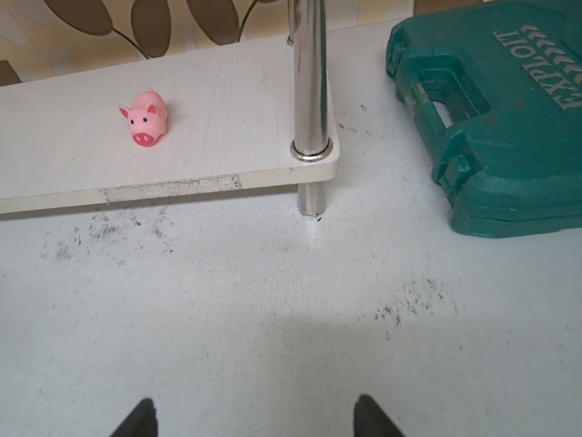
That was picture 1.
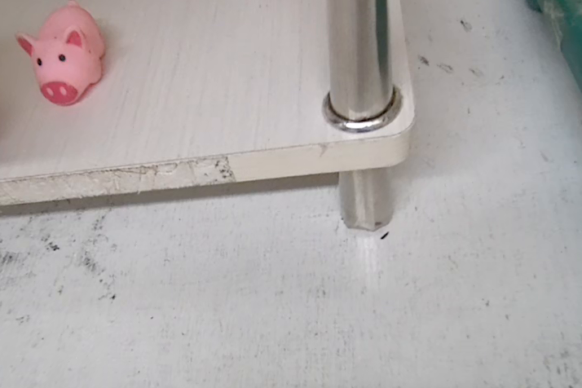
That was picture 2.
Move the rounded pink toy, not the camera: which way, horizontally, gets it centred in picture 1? right
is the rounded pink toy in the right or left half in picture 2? left
